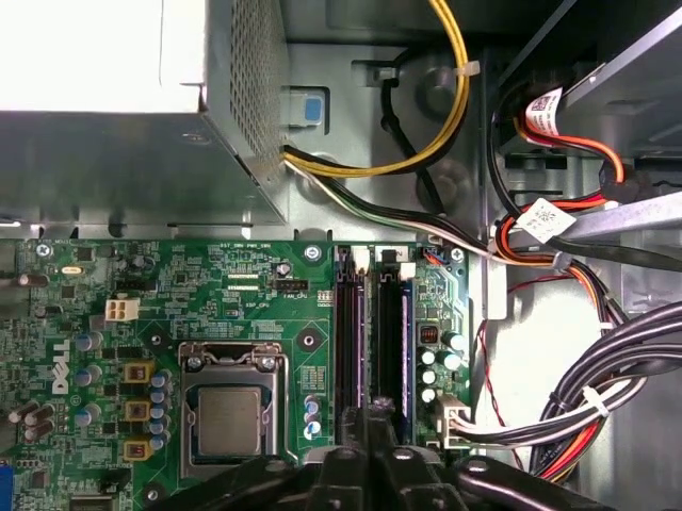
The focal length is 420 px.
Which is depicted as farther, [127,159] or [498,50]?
[498,50]

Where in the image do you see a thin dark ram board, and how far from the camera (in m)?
(393, 341), 0.201 m

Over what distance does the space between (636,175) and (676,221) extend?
0.166ft

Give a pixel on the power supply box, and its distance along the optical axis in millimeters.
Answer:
(108, 149), 91 millimeters

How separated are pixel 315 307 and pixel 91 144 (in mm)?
138

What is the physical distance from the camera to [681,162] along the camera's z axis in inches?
8.85

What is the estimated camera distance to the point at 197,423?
201mm

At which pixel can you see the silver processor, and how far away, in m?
(229, 421), 0.201 m

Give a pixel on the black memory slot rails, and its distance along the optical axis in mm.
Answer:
[348,341], 206 mm

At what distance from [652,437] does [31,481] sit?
0.324m

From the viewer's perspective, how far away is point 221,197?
0.484 ft

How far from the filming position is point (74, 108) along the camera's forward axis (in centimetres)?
7.0

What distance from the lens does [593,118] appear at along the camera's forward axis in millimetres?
170

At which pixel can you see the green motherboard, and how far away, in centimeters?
(97,320), 20.2 centimeters

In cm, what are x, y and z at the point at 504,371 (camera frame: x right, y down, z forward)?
(8.9, 5.9, 22.6)

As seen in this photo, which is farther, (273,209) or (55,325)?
(55,325)

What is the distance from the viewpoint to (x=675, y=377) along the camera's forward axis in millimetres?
236

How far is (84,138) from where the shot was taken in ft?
0.275

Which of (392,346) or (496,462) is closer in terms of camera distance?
(496,462)

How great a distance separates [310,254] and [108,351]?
111 mm

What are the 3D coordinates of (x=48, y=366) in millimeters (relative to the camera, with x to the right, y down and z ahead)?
(-143, 52, 206)

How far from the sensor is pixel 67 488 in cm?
20.3
